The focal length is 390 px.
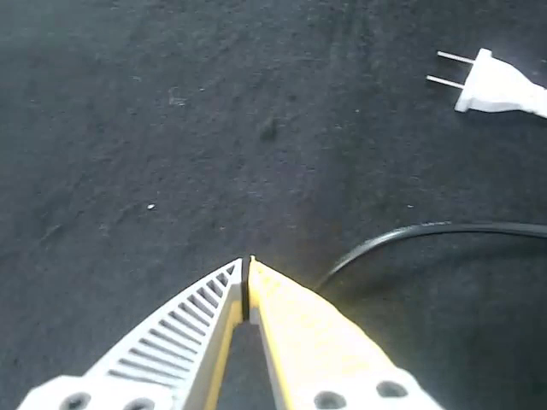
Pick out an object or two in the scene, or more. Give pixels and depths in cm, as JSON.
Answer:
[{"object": "bare black table", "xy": [172, 129], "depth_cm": 18.6}]

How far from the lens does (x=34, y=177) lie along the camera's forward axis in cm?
19.4

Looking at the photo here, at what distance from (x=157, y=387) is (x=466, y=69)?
167 millimetres

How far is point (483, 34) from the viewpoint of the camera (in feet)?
0.55

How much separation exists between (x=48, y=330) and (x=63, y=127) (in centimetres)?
9.8

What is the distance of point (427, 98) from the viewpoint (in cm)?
16.5

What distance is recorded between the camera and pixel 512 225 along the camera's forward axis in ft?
0.48

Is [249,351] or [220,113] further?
[220,113]

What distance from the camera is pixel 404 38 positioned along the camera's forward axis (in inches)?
6.91

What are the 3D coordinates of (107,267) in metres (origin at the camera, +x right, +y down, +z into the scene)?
(-0.069, 0.030, 0.173)

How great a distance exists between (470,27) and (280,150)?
9.9 centimetres

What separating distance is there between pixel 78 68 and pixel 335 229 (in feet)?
0.52

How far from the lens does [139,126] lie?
7.47 inches

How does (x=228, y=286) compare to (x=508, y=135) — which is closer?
(x=228, y=286)

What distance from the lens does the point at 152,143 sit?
0.19 metres

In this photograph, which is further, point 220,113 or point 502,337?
point 220,113

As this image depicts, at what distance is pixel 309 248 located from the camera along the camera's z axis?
15.7 centimetres

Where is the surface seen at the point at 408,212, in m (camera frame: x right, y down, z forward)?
(0.057, 0.005, 0.154)
